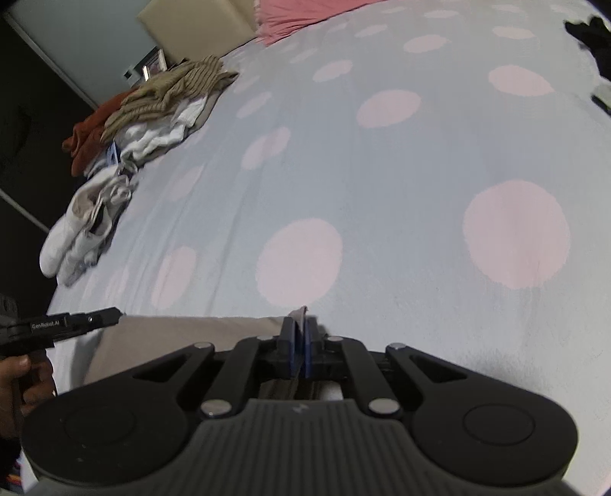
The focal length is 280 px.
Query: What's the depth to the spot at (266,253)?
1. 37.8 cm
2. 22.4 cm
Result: 2. 22.4 cm
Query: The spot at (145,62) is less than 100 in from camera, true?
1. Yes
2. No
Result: 1. Yes
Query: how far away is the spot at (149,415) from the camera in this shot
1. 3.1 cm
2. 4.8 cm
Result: 2. 4.8 cm
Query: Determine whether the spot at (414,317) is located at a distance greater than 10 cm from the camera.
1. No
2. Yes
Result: 2. Yes
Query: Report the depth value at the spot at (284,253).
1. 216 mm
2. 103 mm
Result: 1. 216 mm
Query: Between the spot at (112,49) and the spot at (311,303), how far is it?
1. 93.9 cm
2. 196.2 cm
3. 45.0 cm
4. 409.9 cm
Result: 2. 196.2 cm
